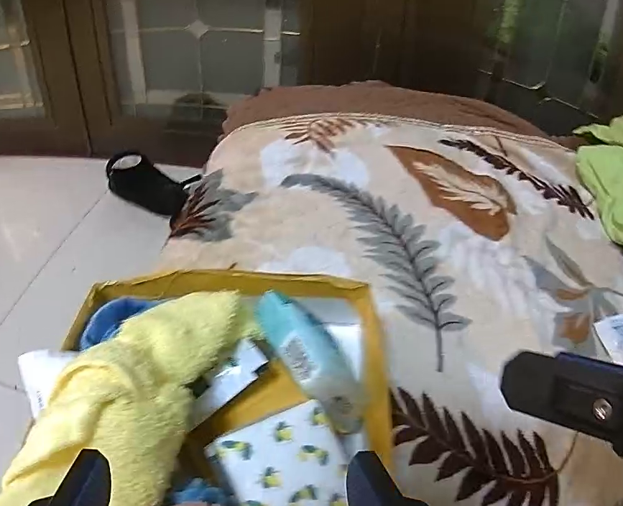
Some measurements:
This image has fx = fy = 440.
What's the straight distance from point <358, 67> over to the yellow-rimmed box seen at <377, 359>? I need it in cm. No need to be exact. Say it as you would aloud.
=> Ninety centimetres
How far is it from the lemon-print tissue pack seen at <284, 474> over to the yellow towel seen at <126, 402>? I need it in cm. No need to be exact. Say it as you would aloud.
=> Seven centimetres
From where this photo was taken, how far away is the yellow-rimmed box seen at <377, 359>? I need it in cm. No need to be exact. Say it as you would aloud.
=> Twenty-four centimetres
